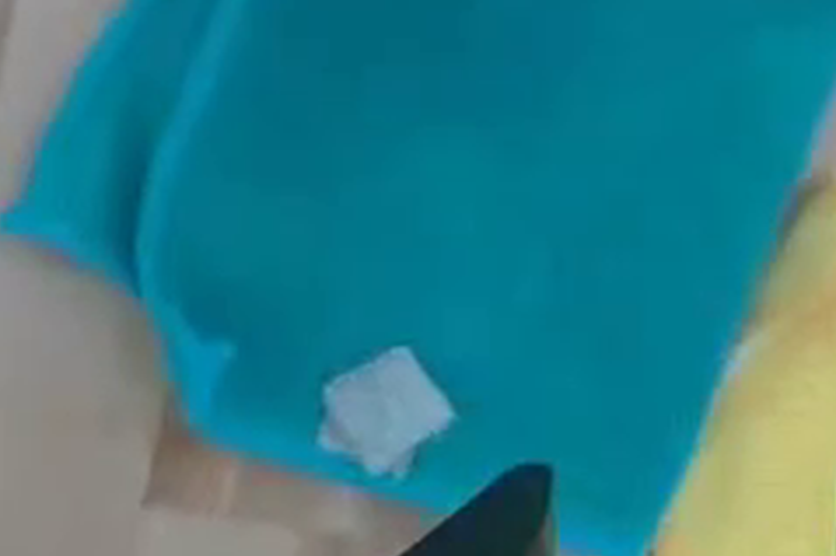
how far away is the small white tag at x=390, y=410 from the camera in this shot About 23.9 cm
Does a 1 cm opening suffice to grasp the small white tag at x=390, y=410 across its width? No
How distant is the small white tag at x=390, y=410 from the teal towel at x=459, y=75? About 7.6 cm
